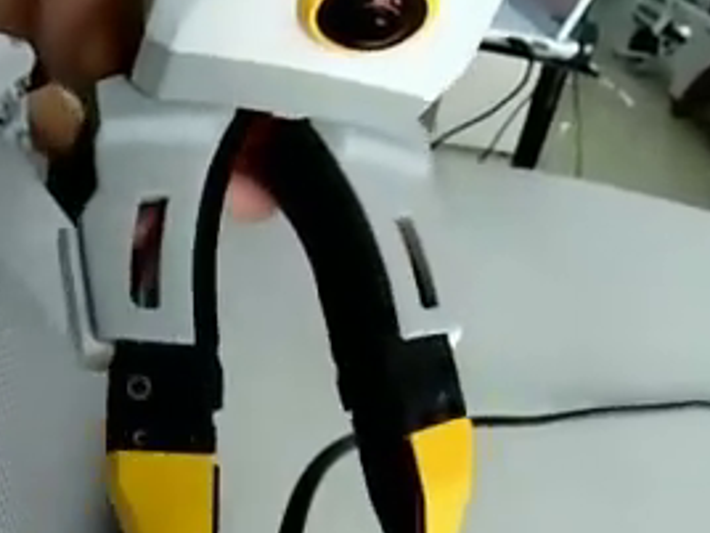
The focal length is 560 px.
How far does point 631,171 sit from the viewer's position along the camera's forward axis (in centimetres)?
240.2

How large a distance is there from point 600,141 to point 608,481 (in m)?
2.587

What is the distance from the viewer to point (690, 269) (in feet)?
1.716

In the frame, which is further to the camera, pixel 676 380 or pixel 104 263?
pixel 676 380

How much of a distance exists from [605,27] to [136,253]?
4.890 metres

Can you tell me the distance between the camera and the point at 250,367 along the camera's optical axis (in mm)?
329

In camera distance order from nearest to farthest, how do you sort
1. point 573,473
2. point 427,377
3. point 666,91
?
1. point 427,377
2. point 573,473
3. point 666,91

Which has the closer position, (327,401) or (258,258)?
(327,401)

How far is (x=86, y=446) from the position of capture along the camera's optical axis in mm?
263

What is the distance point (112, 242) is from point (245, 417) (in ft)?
0.689

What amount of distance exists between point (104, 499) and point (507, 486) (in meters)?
0.229

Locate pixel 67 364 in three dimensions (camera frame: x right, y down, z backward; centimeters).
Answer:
(-15.2, 4.8, -26.8)

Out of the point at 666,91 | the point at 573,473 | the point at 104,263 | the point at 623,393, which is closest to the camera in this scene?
the point at 104,263

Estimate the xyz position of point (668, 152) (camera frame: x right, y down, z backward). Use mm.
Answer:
(1735, -716, -2729)

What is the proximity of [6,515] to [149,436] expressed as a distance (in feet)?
0.529

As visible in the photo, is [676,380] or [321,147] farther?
[676,380]

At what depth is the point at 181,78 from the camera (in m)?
0.113

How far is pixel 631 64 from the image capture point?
387.6 centimetres

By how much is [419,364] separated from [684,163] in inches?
126.19

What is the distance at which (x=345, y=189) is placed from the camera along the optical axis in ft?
0.465

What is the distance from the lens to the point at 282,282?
38.7 cm

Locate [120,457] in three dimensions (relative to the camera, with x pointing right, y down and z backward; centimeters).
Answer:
(-4.8, 3.9, -10.4)

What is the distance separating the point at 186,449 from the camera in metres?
0.108
